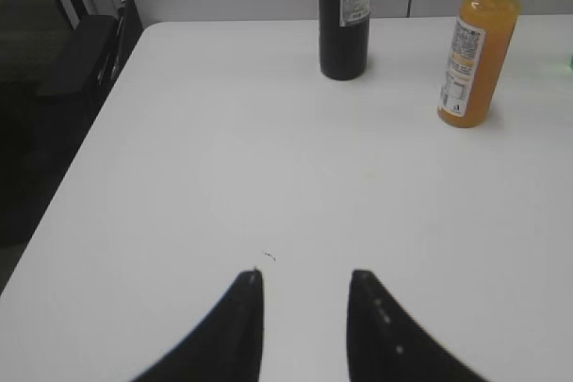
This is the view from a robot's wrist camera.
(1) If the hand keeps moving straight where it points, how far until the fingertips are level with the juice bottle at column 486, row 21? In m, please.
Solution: 0.336 m
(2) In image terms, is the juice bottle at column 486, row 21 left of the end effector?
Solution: No
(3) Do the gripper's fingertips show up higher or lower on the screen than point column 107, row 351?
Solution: Higher
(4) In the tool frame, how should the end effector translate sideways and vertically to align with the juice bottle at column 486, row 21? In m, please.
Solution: Right 0.165 m / up 0.061 m
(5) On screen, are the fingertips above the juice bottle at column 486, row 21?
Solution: No
